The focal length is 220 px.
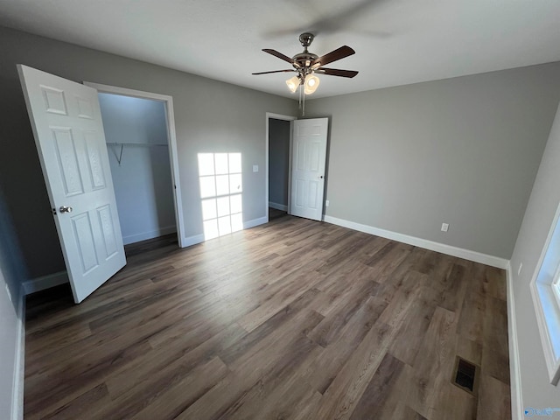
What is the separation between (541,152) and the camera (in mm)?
2572

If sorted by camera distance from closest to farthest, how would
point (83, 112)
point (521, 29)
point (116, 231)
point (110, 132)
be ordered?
point (521, 29), point (83, 112), point (116, 231), point (110, 132)

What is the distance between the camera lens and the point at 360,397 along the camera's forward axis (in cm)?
140

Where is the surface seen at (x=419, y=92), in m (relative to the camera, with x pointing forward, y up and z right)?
(3.28, 1.72, 2.04)

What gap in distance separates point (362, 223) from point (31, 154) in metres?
4.53

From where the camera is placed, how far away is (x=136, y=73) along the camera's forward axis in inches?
105

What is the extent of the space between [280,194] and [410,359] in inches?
173

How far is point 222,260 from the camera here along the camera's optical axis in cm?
307

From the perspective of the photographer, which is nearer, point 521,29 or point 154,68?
point 521,29

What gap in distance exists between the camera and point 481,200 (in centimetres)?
300

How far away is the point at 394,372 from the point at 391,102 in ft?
11.8

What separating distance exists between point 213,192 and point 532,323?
3.66m

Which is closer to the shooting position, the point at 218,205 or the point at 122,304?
the point at 122,304

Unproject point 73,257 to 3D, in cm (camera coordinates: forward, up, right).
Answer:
(211, -45, -193)

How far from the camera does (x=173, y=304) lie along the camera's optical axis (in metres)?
2.19

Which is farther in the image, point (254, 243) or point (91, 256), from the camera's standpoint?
point (254, 243)

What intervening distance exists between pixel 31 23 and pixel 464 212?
5079mm

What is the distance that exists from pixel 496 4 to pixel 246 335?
297 centimetres

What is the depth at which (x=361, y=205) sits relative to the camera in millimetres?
4180

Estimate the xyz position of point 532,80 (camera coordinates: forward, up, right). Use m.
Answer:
(2.52, 1.45, 2.83)

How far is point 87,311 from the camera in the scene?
2.08m

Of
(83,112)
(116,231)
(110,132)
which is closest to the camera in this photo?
(83,112)

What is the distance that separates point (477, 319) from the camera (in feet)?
6.77
